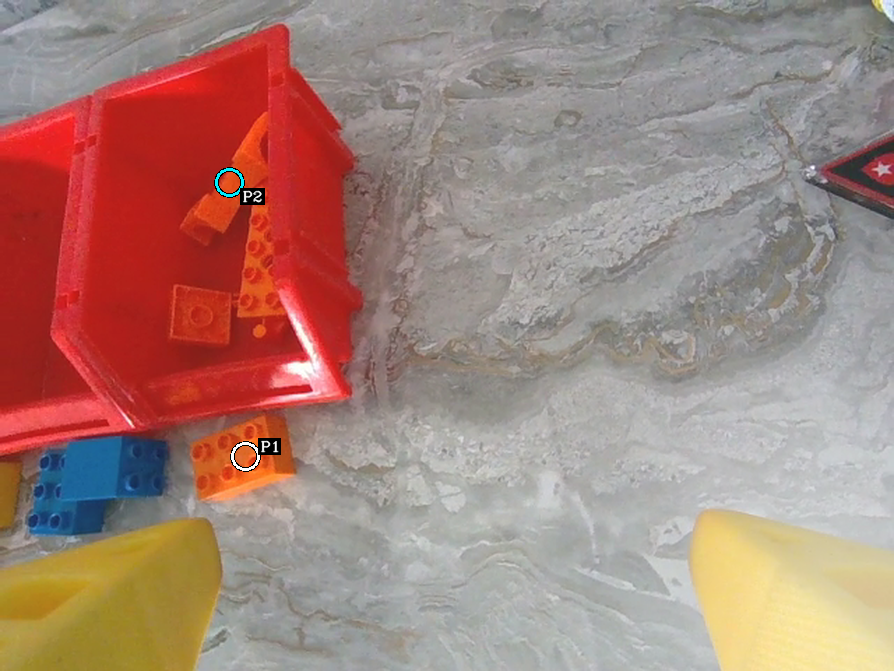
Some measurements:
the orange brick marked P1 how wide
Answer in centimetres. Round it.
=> 3
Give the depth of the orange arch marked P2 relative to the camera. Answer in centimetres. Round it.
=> 31
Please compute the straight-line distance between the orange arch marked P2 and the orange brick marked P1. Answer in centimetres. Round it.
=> 16
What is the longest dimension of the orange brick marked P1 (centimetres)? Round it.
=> 5
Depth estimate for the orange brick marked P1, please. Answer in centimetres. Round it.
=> 28
